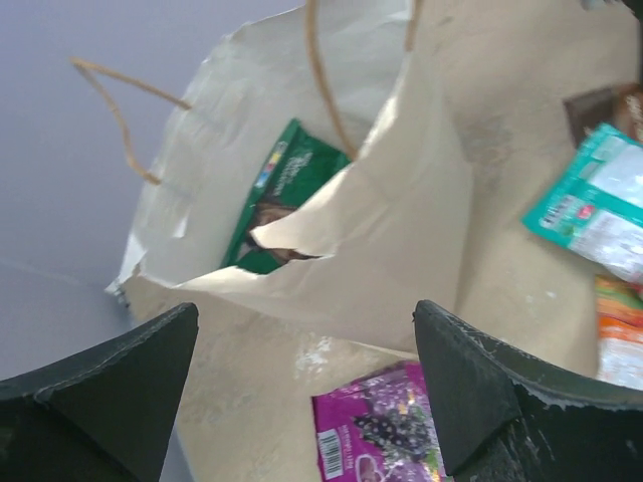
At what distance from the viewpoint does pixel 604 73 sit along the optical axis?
0.486 m

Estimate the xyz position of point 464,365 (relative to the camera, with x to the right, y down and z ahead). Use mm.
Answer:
(35, 30, 98)

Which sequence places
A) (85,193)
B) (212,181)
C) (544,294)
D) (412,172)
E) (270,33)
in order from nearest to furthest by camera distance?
(412,172)
(270,33)
(212,181)
(544,294)
(85,193)

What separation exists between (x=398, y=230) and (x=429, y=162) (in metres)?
0.053

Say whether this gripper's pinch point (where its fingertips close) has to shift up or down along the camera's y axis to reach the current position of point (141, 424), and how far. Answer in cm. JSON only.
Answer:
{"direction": "down", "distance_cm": 2.2}

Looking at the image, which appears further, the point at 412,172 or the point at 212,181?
the point at 212,181

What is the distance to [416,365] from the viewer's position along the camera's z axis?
0.396 metres

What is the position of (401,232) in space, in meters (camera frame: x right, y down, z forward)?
(0.054, -0.009, 0.283)

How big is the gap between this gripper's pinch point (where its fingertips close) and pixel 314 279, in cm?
11.1

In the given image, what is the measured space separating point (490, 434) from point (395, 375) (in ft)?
1.091

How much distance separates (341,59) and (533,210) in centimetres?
26.8

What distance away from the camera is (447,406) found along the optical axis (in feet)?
0.364

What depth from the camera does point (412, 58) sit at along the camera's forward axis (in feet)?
0.745

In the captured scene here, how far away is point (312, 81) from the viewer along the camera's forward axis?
395mm

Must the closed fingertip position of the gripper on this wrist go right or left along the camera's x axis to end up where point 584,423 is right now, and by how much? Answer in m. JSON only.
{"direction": "right", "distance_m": 0.044}

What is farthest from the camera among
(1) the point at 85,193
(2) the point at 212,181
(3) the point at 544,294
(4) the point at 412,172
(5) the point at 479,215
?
(1) the point at 85,193

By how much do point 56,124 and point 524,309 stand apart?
610 millimetres

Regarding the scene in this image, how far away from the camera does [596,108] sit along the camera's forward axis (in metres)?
0.422

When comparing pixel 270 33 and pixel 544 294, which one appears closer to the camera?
pixel 270 33

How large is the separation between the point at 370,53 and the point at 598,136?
27.1 centimetres

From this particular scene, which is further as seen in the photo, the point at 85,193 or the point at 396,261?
the point at 85,193

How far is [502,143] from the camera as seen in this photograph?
50.6 cm

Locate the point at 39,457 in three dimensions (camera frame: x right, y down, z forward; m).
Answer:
(-0.048, 0.036, 0.065)

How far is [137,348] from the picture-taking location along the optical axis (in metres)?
0.099

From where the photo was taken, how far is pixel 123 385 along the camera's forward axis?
0.091 metres

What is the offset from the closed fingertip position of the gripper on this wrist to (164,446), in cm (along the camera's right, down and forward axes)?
(-4.0, 3.6, -3.2)

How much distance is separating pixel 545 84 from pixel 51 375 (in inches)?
23.73
